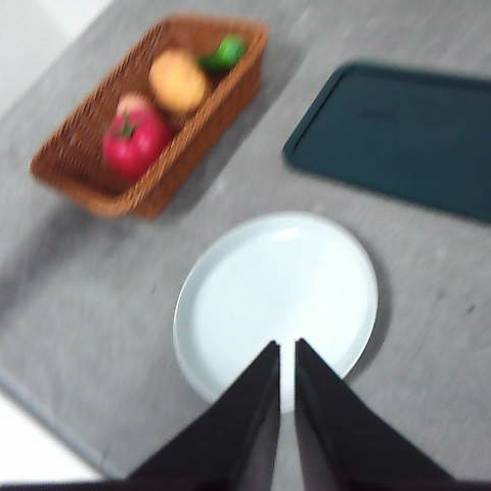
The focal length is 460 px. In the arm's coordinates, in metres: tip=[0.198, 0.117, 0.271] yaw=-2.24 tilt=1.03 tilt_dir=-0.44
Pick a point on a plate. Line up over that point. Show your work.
Plate: pixel (275, 297)
Spot straight below the gripper: (413, 489)
Offset right in the picture ≈ -0.097 m
Offset up in the picture ≈ 0.157 m
Picture right, in the arm's axes = (cos(yaw), sin(yaw)) = (cos(-2.24), sin(-2.24)) = (-0.620, -0.784)
Picture up, in the arm's axes = (-sin(yaw), cos(yaw)) = (0.784, -0.620)
Move = offset right · picture right + offset up · picture up = -0.097 · (-0.620, -0.784) + 0.157 · (0.784, -0.620) = (0.183, -0.021) m
Goal = tip + move = (0.198, 0.117) + (0.183, -0.021) = (0.381, 0.096) m
Length of the move = √(0.183² + (-0.021)²) = 0.184 m
Already lined up (within 0.02 m)? 0.184 ≥ 0.02, so no
